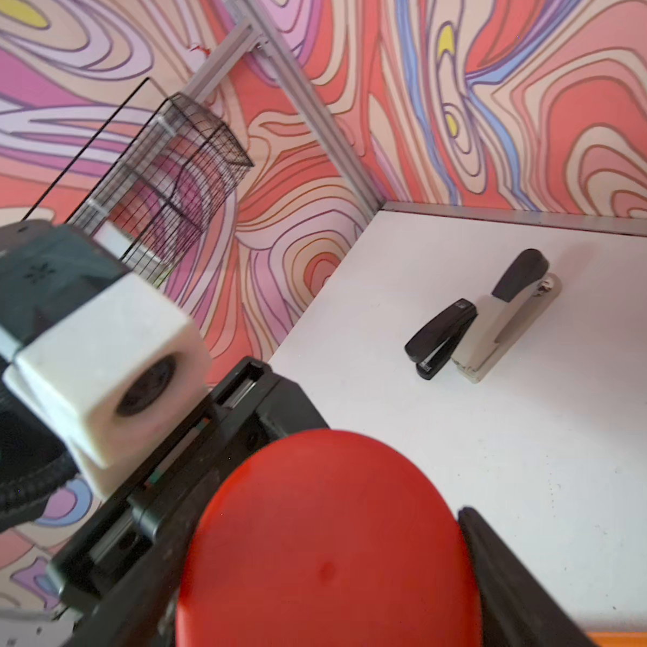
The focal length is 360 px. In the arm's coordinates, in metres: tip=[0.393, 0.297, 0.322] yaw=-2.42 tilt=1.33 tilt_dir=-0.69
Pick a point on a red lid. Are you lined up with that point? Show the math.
Red lid: at (330, 553)
Going straight down, the gripper lands at: (334, 529)
Offset right in the picture ≈ 0.008 m
Offset up in the picture ≈ -0.010 m
Picture right, in the arm's axes = (cos(yaw), sin(yaw)) = (cos(-2.42), sin(-2.42)) = (-0.751, -0.661)
Picture up, in the arm's axes = (-sin(yaw), cos(yaw)) = (0.661, -0.751)
Move = offset right × picture right + offset up × picture up = 0.008 × (-0.751, -0.661) + (-0.010) × (0.661, -0.751) = (-0.013, 0.002) m
Goal = tip + move = (0.393, 0.297) + (-0.013, 0.002) = (0.380, 0.299) m
Distance to move = √((-0.013)² + 0.002²) = 0.013 m
Lined up (within 0.02 m)? 0.013 < 0.02, so yes
